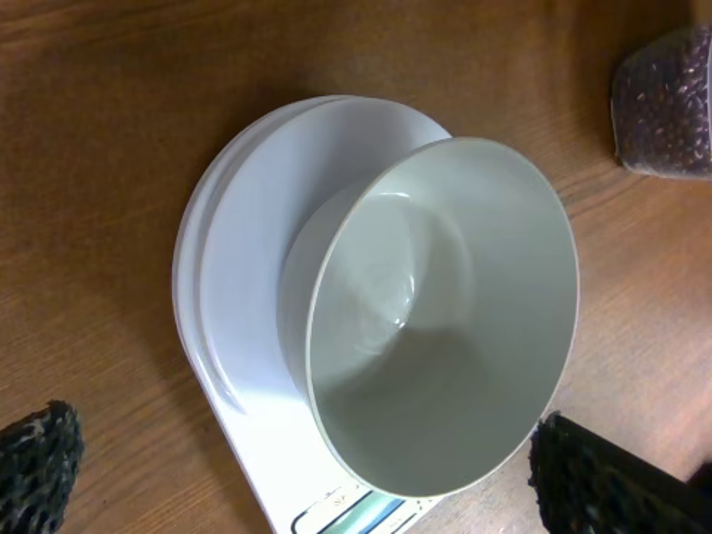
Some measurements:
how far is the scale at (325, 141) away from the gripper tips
The scale at (325, 141) lies roughly 11.5 centimeters from the fingertips.
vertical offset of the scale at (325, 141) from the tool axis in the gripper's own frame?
The up/down offset of the scale at (325, 141) from the tool axis, in the gripper's own frame, is 3.6 centimeters up.
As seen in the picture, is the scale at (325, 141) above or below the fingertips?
In the picture, the scale at (325, 141) is above the fingertips.
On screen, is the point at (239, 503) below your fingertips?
Yes.
